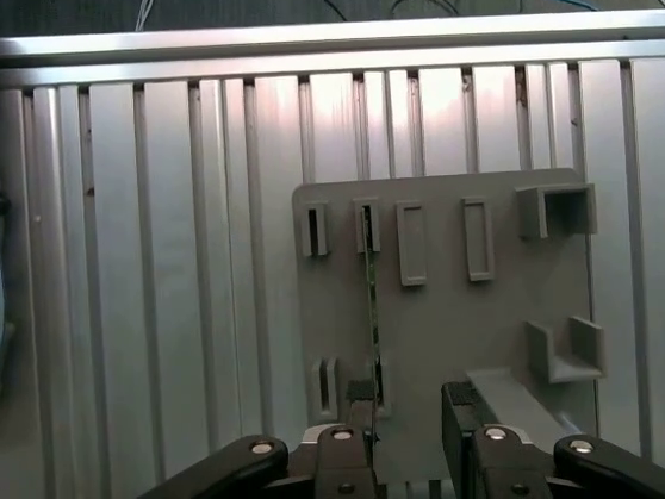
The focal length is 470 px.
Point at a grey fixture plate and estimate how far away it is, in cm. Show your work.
Location: (459, 295)
Opposite edges: (302, 336), (589, 318)
Apparent size = sqrt((589 - 302)**2 + (336 - 318)**2) = 288 px
True size ~ 20.7 cm
Depth = focal length * true size / apparent size = 470 * 20.7 / 288 = 33.8 cm
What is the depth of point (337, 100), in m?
0.34
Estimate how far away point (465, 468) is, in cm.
11.4
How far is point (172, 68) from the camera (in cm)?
34.1
